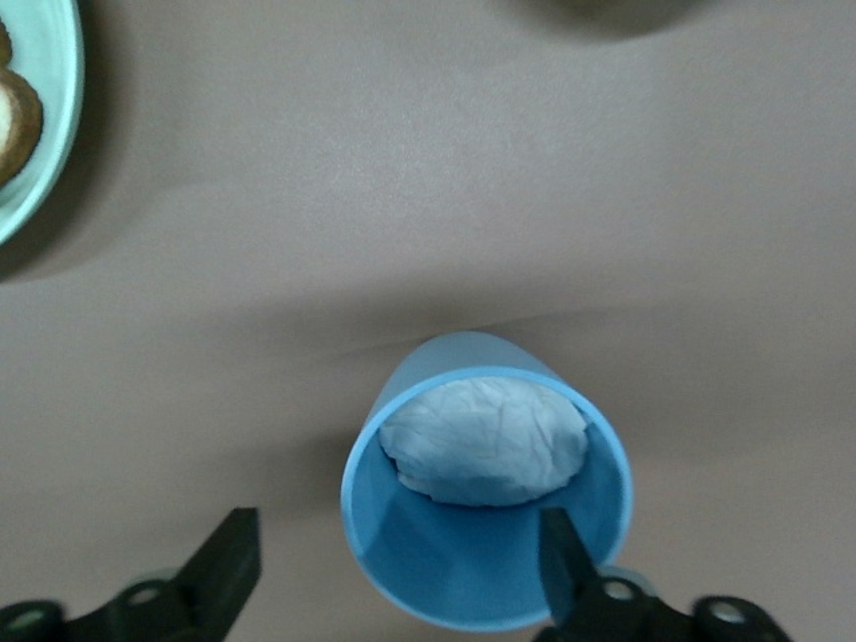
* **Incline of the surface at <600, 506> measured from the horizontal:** 88 deg
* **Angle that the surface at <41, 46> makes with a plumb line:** 81 deg
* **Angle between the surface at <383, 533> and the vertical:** 6 deg
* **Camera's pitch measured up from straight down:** 10 deg
